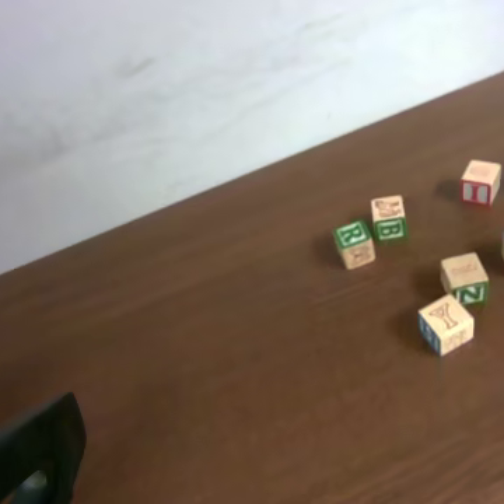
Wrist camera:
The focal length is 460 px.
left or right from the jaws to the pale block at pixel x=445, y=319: Right.
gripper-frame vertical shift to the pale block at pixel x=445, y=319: 127 mm down.
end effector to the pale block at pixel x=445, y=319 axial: 220 mm.
